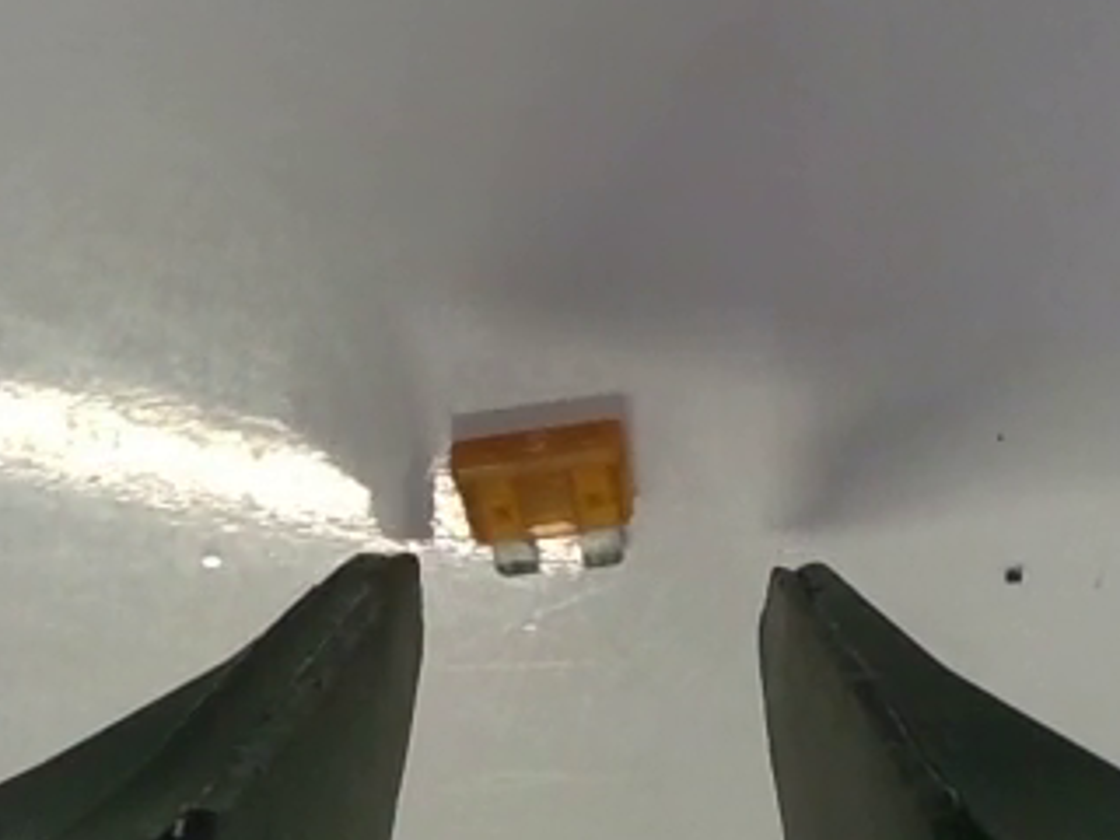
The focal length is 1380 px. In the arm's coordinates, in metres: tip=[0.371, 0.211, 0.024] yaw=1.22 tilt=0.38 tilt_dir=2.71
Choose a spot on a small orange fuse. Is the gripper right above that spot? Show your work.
Small orange fuse: at (530, 484)
Going straight down, the gripper lands at: (563, 545)
Error right in the image ≈ -0.004 m
Error up in the image ≈ 0.010 m
Image right, in the arm's axes = (cos(yaw), sin(yaw)) = (cos(1.22), sin(1.22)) = (0.344, 0.939)
Image up, in the arm's axes = (-sin(yaw), cos(yaw)) = (-0.939, 0.344)
Move = error right × image right + error up × image up = -0.004 × (0.344, 0.939) + 0.010 × (-0.939, 0.344) = (-0.011, 0.000) m
New position = tip + move = (0.371, 0.211) + (-0.011, 0.000) = (0.360, 0.211) m
Length of the move = √((-0.011)² + 0.000²) = 0.011 m
Lined up (within 0.02 m)? 0.011 < 0.02, so yes
